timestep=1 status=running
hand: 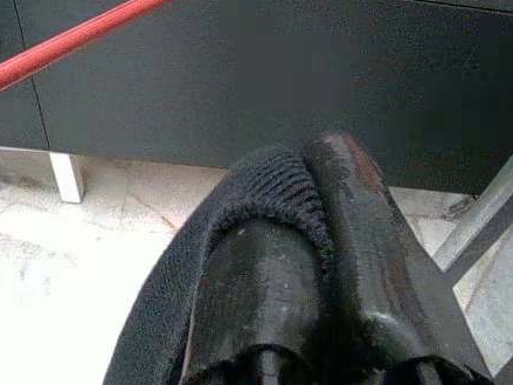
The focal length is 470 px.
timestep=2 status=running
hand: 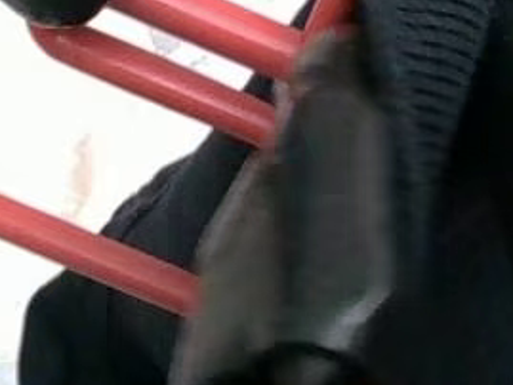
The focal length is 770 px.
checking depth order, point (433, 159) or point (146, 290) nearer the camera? point (433, 159)
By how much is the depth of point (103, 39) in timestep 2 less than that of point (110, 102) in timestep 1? 53.1 cm
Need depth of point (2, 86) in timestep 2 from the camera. 88.1 cm
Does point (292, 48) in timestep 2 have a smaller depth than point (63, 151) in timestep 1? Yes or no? yes
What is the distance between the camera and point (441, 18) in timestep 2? 7.0 cm
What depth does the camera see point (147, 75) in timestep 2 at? 10.6 cm
